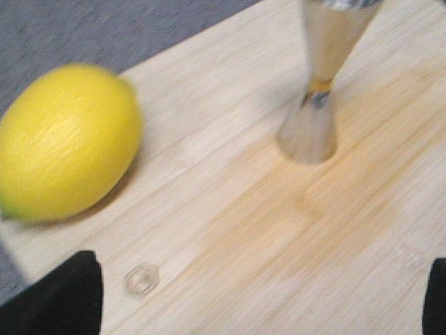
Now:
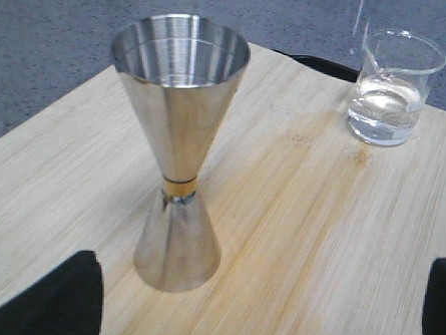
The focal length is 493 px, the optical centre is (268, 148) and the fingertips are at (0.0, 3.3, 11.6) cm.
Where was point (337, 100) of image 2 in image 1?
out of view
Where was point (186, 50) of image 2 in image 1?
out of view
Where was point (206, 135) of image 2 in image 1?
[346, 48]
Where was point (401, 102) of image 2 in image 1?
out of view
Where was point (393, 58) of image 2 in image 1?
out of view
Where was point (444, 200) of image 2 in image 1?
out of view
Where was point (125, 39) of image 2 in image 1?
out of view
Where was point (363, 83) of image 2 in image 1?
out of view
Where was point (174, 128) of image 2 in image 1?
[326, 39]
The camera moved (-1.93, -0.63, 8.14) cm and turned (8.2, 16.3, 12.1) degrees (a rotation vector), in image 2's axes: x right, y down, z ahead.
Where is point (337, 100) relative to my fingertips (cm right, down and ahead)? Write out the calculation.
In image 1: out of view, so can't triangulate
Depth by eye ~ 36.0 cm
Right of the camera = (x - centre x) * depth / focal length = (337 - 268) * 36.0 / 493 = 5.0 cm
Down from the camera = (y - centre y) * depth / focal length = (100 - 148) * 36.0 / 493 = -3.5 cm
From the fingertips = (right, down, depth) - fingertips = (5.0, -3.5, 36.0) - (0.0, 3.3, 11.6) = (5.0, -6.8, 24.4) cm
Would the fingertips close on that exact spot? no
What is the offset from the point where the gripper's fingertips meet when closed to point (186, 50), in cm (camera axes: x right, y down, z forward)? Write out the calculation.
In image 1: out of view, so can't triangulate
Depth by eye ~ 18.7 cm
Right of the camera = (x - centre x) * depth / focal length = (186 - 268) * 18.7 / 493 = -3.1 cm
Down from the camera = (y - centre y) * depth / focal length = (50 - 148) * 18.7 / 493 = -3.7 cm
From the fingertips = (right, down, depth) - fingertips = (-3.1, -3.7, 18.7) - (0.0, 3.3, 11.6) = (-3.1, -7.0, 7.1) cm
Would the fingertips close on that exact spot? no
